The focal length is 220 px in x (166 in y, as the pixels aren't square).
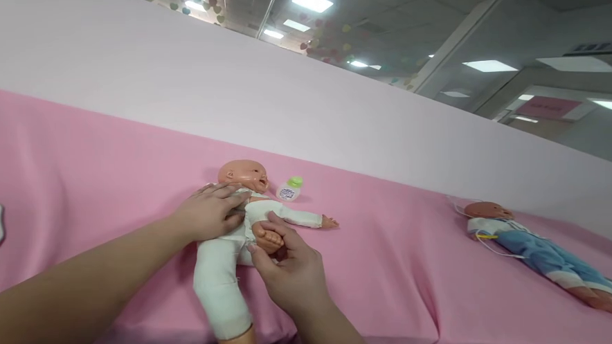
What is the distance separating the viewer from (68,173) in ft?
1.14

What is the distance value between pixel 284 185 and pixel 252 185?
0.14 m

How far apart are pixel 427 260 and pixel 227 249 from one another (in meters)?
0.53

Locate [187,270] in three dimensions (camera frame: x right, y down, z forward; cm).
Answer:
(-17.9, 20.2, 31.1)

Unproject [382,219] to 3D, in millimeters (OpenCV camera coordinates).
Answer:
(216, 188, 771)

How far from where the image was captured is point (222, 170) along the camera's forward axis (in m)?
0.50

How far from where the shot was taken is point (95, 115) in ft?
1.97

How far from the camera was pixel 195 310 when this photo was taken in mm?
272

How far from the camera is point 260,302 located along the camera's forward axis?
1.066ft

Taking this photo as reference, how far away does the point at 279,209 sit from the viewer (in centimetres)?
37.9

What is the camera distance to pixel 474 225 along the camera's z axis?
1104 millimetres

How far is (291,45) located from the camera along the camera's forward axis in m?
5.22

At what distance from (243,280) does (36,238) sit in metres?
0.32

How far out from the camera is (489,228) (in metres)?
1.12

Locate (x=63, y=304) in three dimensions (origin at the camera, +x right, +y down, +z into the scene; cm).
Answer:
(-24.2, 18.1, 17.3)

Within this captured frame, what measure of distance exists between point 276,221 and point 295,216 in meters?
0.19

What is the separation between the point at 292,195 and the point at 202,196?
0.30m

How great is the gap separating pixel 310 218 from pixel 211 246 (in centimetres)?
27.5
